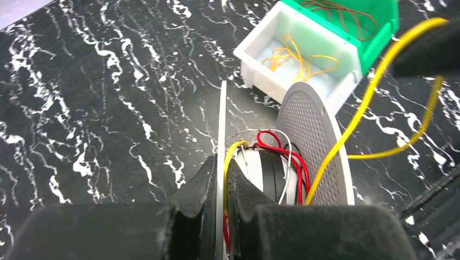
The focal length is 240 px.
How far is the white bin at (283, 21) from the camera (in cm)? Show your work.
Physical span ≈ 13.1 cm
Edge pixels: (276, 100), (321, 26)
Span in pixels = √((321 - 276)² + (100 - 26)²) = 87 px
Depth = focal length × physical span / span in pixels = 240 × 13.1 / 87 = 36.1 cm
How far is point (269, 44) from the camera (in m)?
0.44
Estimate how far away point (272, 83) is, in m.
0.36
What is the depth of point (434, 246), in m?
0.35
